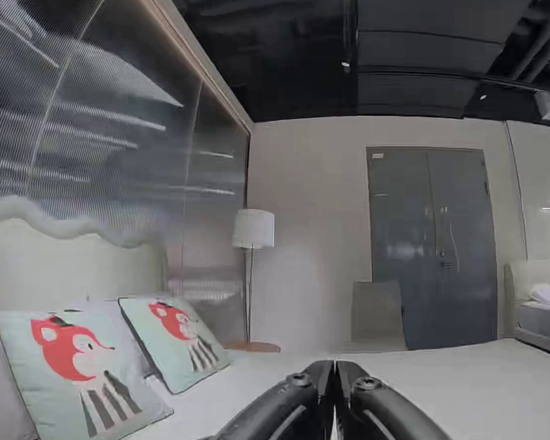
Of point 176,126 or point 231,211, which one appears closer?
point 176,126

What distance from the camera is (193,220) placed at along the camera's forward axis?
214.9cm

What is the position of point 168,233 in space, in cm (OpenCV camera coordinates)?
(-71.0, 7.6, 180.7)

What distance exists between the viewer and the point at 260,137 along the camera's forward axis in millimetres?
3387

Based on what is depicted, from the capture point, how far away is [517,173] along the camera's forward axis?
8.018 ft

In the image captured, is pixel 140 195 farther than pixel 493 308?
No

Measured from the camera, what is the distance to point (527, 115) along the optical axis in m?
2.556

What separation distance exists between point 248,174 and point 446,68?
242.5 cm

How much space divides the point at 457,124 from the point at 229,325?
11.069ft

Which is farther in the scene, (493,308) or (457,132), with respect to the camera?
(457,132)

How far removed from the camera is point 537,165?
2374 mm

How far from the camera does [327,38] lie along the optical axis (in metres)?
2.936

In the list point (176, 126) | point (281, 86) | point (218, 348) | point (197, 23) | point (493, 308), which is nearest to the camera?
point (218, 348)

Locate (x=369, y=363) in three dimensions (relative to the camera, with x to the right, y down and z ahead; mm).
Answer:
(381, 617, 1045)

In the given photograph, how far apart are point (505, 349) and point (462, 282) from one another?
1.855 m

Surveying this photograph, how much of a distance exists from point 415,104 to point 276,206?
198.7cm

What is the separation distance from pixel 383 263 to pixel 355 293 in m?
0.924

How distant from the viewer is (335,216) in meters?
2.956

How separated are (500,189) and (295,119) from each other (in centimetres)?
260.0

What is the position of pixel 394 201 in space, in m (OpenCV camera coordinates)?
(1.271, -0.219, 2.820)

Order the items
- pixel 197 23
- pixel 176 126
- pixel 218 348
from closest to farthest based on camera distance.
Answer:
pixel 218 348
pixel 176 126
pixel 197 23

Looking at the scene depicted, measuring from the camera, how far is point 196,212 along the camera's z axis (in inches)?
86.18

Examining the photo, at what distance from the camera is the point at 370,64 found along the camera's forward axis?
7.472 feet
